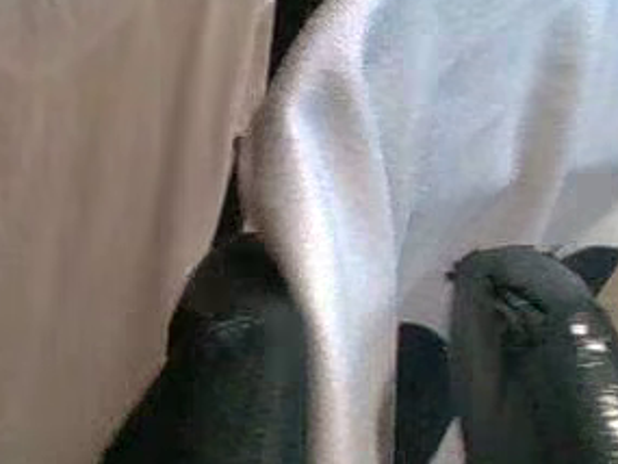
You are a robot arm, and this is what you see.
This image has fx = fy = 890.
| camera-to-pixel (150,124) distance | 26.1 in |
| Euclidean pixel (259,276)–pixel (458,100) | 2.2 in |
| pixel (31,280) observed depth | 29.1 in |
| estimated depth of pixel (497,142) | 5.6 in |
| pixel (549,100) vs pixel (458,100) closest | Pixel (458,100) |
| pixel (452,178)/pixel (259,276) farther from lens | Pixel (452,178) |
